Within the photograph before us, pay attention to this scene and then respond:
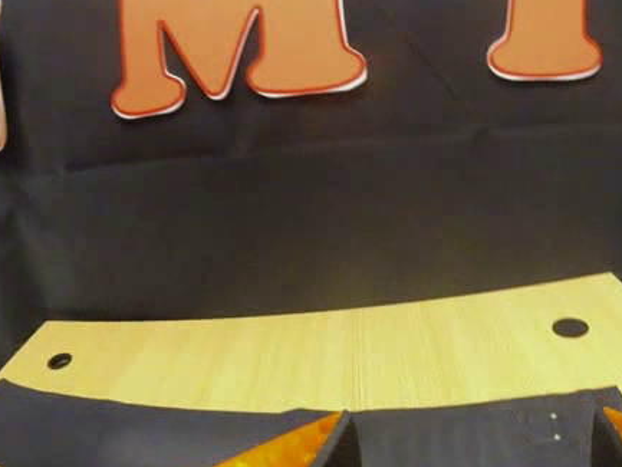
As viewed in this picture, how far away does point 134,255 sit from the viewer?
74.0cm

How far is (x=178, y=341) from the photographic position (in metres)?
0.769

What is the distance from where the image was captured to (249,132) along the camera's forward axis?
0.609 metres

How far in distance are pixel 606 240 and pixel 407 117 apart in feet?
1.293

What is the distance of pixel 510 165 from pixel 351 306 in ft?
1.167

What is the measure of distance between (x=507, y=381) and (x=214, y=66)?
0.584 metres

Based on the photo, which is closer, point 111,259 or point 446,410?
point 446,410

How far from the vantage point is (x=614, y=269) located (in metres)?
0.640

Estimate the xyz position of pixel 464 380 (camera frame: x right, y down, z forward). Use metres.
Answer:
(0.181, 0.212, 0.527)

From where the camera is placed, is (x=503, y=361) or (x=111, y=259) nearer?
(x=503, y=361)

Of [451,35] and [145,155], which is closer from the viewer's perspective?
[451,35]

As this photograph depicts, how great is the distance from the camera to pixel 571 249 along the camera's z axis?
0.631 m

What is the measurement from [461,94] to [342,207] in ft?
0.791

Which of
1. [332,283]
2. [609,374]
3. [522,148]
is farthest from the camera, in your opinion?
[332,283]

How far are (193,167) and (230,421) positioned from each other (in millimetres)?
386

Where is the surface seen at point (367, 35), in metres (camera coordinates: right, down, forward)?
(0.055, -0.278, 0.523)

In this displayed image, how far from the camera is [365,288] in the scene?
714mm

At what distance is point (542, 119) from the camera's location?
0.538 m

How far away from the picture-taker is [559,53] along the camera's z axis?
0.489 metres

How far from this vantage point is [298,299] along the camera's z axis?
29.17 inches

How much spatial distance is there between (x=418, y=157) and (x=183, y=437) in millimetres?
519

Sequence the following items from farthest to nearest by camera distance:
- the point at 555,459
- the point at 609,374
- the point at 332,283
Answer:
the point at 332,283 > the point at 609,374 > the point at 555,459

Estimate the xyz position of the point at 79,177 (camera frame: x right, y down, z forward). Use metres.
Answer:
(-0.389, -0.093, 0.679)
